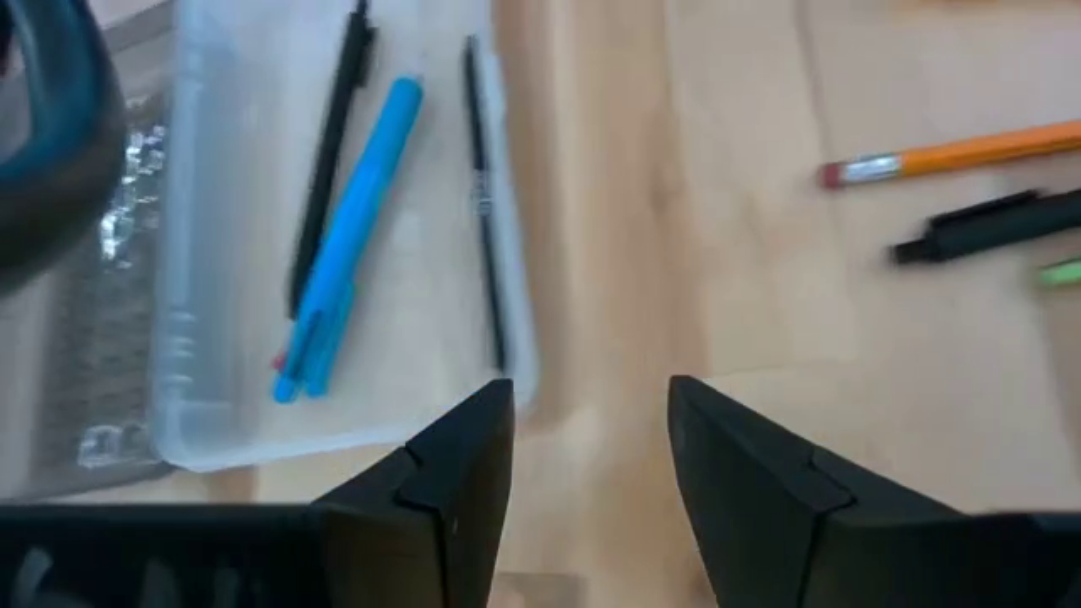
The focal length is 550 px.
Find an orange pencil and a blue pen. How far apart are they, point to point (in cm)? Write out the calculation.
Orange pencil: pixel (955, 152), depth: about 15.9 cm
Blue pen: pixel (321, 323), depth: about 20.1 cm
Offset across the image: about 20.9 cm
Depth offset = 20.1 - 15.9 = 4.2 cm
Straight-line distance = sqrt(offset across the image^2 + depth offset^2) = sqrt(20.9^2 + 4.2^2) = 21.3 cm
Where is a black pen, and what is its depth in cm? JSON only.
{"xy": [482, 178], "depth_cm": 21.2}
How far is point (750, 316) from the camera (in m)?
0.171
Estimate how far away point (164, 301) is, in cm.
19.6
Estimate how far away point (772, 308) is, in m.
0.169
